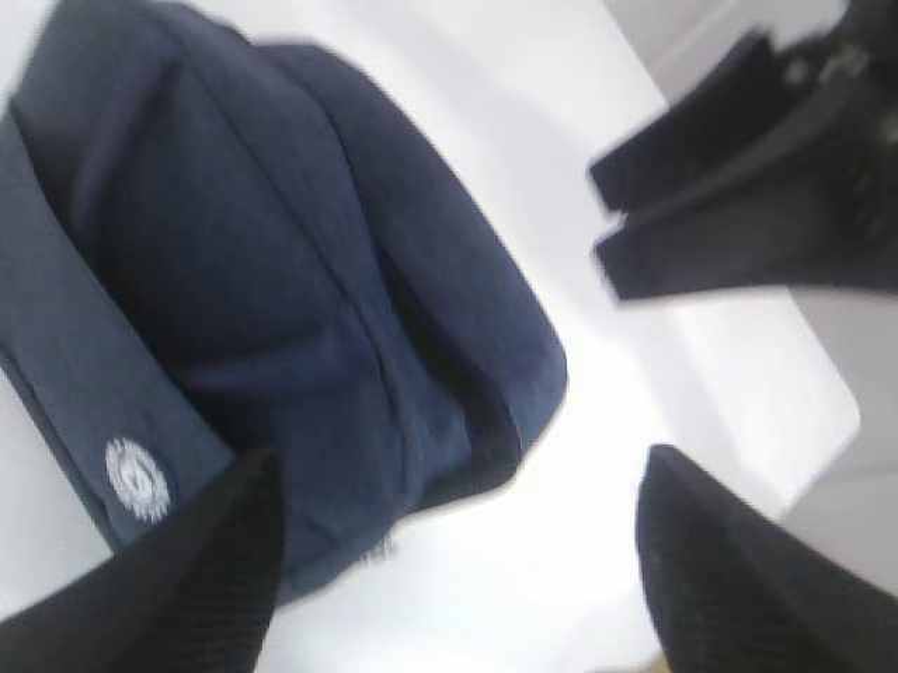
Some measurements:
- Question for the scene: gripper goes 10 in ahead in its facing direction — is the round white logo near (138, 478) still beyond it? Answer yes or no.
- No
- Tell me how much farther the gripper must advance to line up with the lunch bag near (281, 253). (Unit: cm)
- 9.6 cm
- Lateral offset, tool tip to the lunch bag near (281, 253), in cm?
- 5.3 cm left
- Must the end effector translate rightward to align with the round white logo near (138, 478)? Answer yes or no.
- No
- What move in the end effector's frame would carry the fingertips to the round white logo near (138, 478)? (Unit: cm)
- 12.1 cm left, 8.0 cm down and 12.2 cm forward
